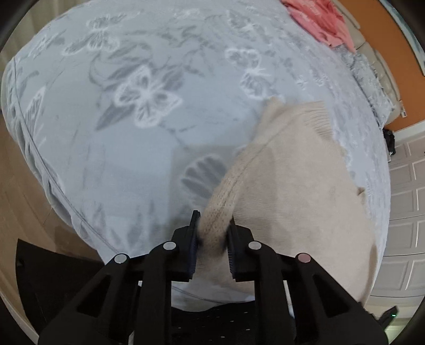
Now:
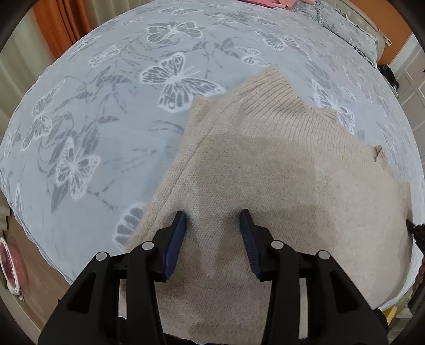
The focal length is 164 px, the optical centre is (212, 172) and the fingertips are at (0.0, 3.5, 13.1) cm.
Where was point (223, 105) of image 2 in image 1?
[292, 113]
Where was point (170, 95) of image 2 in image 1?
[249, 82]
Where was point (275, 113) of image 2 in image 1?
[316, 133]
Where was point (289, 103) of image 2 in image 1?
[324, 130]
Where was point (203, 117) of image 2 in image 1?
[279, 115]
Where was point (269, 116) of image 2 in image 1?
[311, 133]
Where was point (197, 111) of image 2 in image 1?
[274, 108]
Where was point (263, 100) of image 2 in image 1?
[313, 121]
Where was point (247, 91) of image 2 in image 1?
[307, 111]
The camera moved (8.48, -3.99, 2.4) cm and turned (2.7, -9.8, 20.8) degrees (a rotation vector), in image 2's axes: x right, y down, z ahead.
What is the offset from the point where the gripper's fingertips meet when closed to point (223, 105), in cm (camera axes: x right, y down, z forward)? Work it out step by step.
Match in image 1: (292, 113)
Lens distortion: too large to triangulate
Depth by eye ≈ 14.2 cm
Right of the camera ≈ 1.1 cm
Down from the camera ≈ -6.2 cm
Offset = (right, down, depth) - fingertips = (1.1, -6.2, 14.2) - (0.0, 3.5, 13.1) = (1.1, -9.7, 1.1) cm
Between the fingers? no
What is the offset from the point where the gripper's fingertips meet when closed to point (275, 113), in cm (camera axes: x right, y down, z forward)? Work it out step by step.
Match in image 1: (316, 133)
Lens distortion: too large to triangulate
Depth by eye ≈ 14.9 cm
Right of the camera ≈ 6.4 cm
Down from the camera ≈ -5.9 cm
Offset = (right, down, depth) - fingertips = (6.4, -5.9, 14.9) - (0.0, 3.5, 13.1) = (6.4, -9.4, 1.8) cm
Between the fingers? no
